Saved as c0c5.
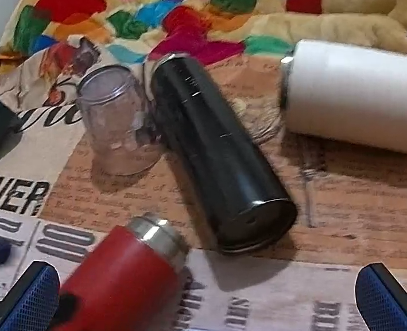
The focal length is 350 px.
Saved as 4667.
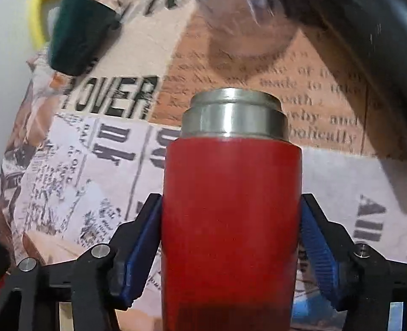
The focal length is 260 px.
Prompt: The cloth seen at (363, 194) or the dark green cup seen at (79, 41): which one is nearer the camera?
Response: The cloth, by the look of it.

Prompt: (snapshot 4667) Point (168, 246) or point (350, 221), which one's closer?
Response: Going with point (168, 246).

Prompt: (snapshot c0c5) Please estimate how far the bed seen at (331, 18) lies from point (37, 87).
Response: Roughly 56.8 centimeters in a straight line.

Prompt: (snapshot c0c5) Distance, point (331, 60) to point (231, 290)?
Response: It comes to 19.1 centimeters.

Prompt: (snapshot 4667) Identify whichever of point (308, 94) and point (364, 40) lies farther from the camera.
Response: My answer is point (308, 94).

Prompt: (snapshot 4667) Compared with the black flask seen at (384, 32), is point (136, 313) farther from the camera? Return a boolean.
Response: True

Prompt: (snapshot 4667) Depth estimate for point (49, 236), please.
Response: Somewhere near 23.1 centimeters.

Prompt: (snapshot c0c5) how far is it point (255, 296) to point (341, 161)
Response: Straight line: 14.1 centimeters.

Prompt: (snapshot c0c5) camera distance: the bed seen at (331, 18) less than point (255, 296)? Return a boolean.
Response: False

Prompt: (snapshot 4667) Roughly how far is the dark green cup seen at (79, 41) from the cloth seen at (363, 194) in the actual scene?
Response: It's about 29.6 centimeters.

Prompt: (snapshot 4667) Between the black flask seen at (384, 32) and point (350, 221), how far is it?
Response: The distance is about 9.9 centimeters.

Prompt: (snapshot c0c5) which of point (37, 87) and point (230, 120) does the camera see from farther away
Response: Probably point (37, 87).

